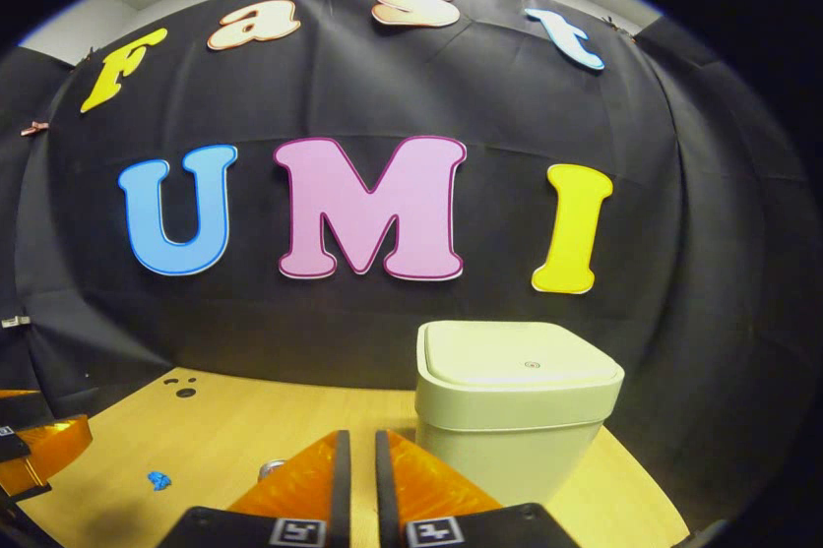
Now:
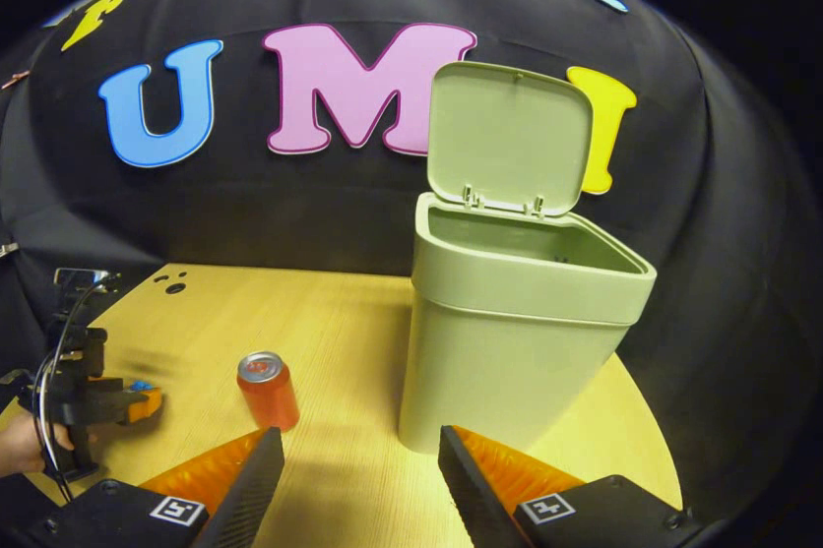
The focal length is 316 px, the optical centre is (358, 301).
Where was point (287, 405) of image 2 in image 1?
hidden
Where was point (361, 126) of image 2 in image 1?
[364, 252]
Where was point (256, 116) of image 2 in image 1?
[268, 235]
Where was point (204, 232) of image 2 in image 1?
[215, 342]
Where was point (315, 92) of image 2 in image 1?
[322, 216]
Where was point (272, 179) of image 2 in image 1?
[282, 300]
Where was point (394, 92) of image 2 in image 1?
[393, 217]
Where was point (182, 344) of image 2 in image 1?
[194, 445]
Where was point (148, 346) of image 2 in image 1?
[159, 443]
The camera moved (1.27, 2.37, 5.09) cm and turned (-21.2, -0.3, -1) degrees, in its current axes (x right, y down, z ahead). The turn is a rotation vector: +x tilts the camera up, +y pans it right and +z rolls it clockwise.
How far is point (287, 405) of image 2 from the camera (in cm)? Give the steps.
In image 1: hidden, so can't triangulate
Depth by eye ≈ 34.7 cm
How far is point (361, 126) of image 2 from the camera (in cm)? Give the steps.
In image 1: (364, 252)
Lens distortion: too large to triangulate
Depth by eye ≈ 46.1 cm
